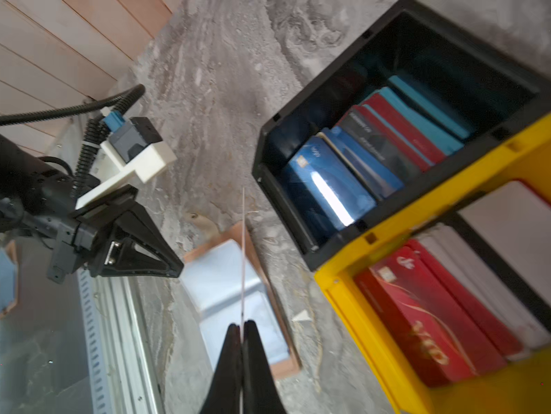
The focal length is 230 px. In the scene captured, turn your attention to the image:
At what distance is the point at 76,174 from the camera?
0.577 feet

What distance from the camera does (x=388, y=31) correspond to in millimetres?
198

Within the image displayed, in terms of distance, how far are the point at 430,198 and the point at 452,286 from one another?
0.08m

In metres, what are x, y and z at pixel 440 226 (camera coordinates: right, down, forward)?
(0.128, 0.014, 0.205)

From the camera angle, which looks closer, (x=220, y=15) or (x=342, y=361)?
(x=342, y=361)

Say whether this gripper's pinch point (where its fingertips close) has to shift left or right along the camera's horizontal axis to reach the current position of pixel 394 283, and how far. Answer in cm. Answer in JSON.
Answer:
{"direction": "right", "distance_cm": 11.1}

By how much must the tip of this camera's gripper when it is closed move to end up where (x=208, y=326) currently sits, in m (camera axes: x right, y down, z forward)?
(-0.073, 0.093, 0.192)

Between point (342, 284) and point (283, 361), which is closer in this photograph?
point (342, 284)

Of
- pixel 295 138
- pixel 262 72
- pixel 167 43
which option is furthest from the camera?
pixel 167 43

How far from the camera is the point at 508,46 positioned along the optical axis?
9.01 inches

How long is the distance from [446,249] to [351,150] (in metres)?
0.11

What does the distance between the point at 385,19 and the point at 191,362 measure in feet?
1.27

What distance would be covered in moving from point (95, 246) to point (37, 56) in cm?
50.3

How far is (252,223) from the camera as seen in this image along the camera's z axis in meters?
0.29

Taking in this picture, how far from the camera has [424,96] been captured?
8.96 inches

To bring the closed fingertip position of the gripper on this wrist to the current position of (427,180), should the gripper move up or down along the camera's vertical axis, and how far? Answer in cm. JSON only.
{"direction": "up", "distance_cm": 6.5}

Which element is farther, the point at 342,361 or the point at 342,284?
the point at 342,361

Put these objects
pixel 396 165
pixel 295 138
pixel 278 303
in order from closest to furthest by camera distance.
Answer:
pixel 396 165, pixel 295 138, pixel 278 303

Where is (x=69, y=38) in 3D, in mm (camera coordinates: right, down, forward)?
(-411, -313, 397)

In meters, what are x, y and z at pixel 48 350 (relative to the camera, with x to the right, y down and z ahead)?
(-0.466, 0.275, 0.410)

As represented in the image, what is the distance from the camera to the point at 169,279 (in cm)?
32.5

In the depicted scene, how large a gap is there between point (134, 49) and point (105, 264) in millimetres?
493

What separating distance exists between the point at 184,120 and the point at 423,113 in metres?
0.33

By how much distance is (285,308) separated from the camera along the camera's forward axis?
258 millimetres

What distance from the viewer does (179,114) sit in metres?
0.38

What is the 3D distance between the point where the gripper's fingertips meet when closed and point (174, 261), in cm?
15.5

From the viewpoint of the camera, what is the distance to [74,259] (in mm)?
165
